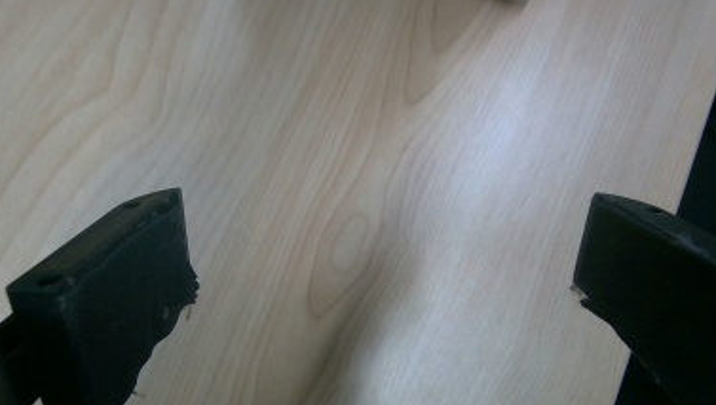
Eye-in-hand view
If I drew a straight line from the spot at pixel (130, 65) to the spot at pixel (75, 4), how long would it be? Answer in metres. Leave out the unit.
0.038

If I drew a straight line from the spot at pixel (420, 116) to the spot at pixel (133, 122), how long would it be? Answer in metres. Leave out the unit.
0.122

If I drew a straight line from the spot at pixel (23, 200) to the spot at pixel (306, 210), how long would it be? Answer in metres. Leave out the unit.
0.114

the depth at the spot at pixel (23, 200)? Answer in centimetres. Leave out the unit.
16.0

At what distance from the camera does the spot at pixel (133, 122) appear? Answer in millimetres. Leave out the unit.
168

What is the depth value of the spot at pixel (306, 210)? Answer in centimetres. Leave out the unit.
16.9

